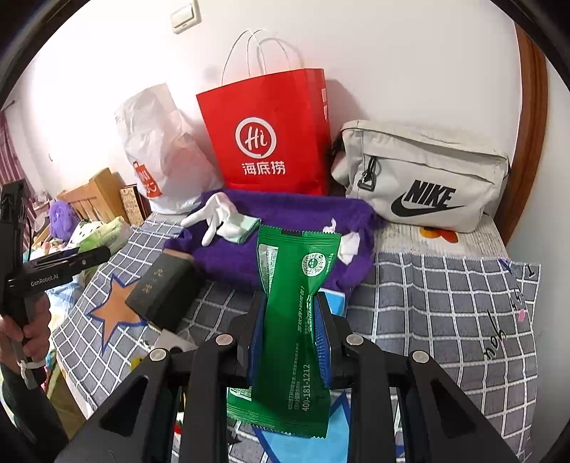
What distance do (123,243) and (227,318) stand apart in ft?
0.576

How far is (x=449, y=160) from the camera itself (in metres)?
0.281

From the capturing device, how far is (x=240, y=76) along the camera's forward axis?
392mm

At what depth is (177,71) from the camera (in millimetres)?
398

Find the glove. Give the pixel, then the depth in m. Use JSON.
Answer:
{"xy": [217, 217], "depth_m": 0.428}

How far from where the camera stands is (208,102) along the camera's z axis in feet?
1.131

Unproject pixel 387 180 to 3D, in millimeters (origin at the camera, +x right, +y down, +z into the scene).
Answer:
(168, -106, 338)

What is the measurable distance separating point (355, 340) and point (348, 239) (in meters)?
0.237

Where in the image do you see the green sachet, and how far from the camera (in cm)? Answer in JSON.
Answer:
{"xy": [296, 321], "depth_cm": 10.4}

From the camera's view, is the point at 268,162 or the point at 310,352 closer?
the point at 310,352

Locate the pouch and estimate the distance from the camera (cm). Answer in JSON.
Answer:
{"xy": [424, 175], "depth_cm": 30.3}

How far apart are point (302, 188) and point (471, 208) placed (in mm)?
335

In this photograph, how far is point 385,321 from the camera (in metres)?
0.249

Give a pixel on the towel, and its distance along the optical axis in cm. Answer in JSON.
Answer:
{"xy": [279, 209], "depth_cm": 44.7}

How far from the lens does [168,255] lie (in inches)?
12.59

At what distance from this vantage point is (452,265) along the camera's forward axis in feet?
0.945

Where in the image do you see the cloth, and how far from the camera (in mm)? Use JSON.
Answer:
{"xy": [445, 303], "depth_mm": 249}

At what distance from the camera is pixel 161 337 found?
0.721ft

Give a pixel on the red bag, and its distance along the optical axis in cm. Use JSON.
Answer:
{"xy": [271, 132], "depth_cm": 36.0}

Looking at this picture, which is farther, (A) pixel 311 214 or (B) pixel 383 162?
(A) pixel 311 214

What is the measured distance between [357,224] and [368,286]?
104 mm

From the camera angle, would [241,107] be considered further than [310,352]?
Yes

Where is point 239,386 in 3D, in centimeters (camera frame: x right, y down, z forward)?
(-1.7, 5.0, 6.2)
